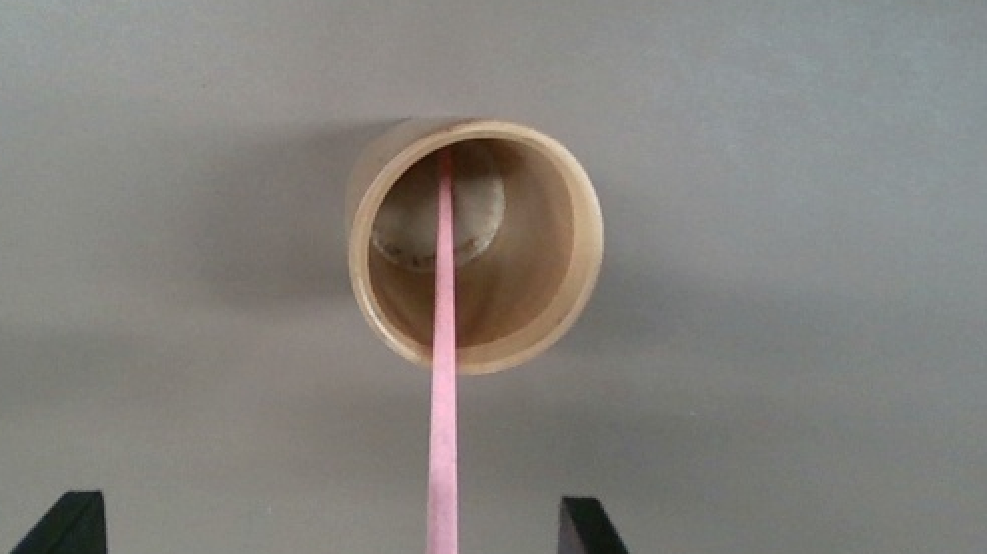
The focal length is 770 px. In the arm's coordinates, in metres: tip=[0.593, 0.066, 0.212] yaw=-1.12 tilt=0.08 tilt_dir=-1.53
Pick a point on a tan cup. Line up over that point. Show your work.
Tan cup: at (529, 214)
Going straight down, the gripper lands at: (332, 293)
Gap right in the image ~ 0.081 m
Gap up in the image ~ 0.044 m
Image right, in the arm's axes = (cos(yaw), sin(yaw)) = (cos(-1.12), sin(-1.12)) = (0.436, -0.900)
Image up, in the arm's axes = (-sin(yaw), cos(yaw)) = (0.900, 0.436)
Move = gap right * image right + gap up * image up = 0.081 * (0.436, -0.900) + 0.044 * (0.900, 0.436) = (0.075, -0.054) m
New position = tip + move = (0.593, 0.066) + (0.075, -0.054) = (0.668, 0.012) m
Distance to move = sqrt(0.075**2 + (-0.054)**2) = 0.092 m
Already lined up (within 0.02 m)? 0.092 >= 0.02, so no
